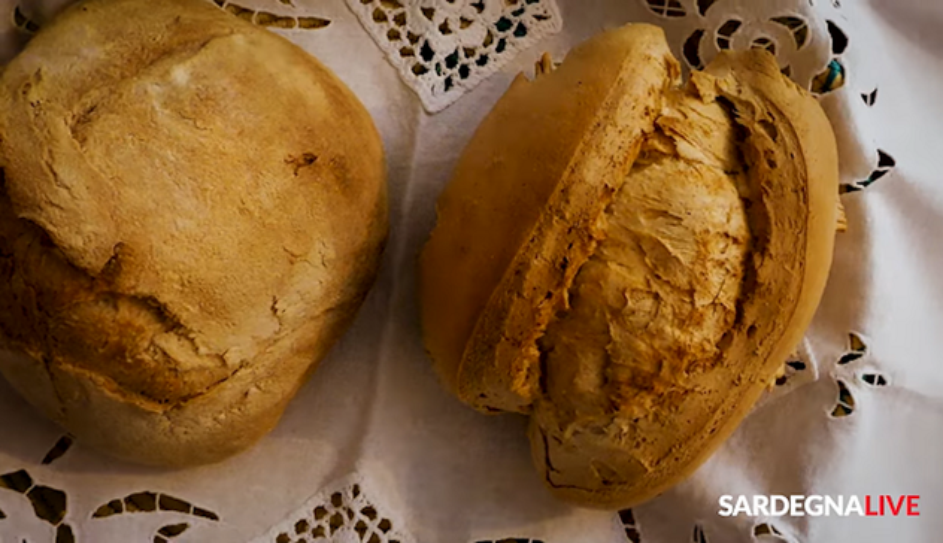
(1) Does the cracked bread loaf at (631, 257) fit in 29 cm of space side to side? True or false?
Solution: True.
